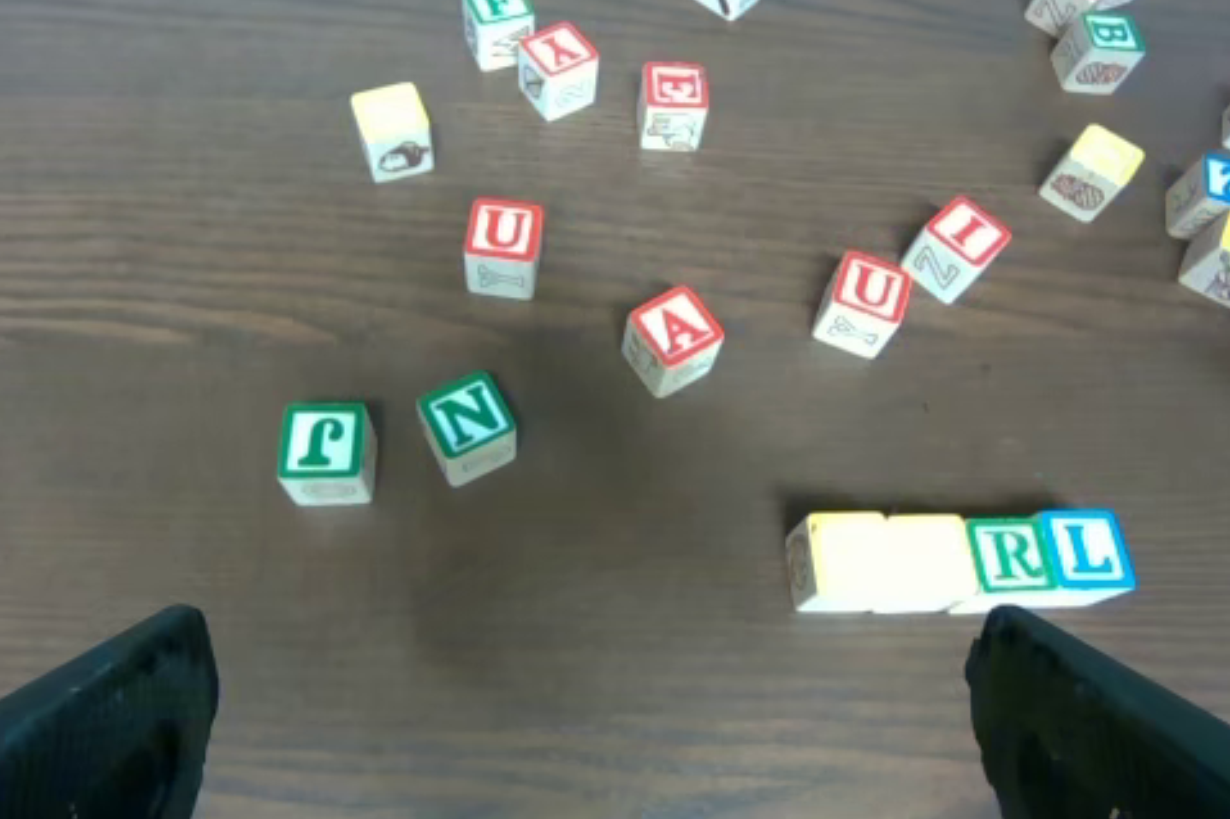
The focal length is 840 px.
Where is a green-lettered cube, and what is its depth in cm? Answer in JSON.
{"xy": [327, 445], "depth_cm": 30.4}
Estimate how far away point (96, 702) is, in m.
0.075
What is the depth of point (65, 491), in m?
0.319
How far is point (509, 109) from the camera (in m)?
0.428
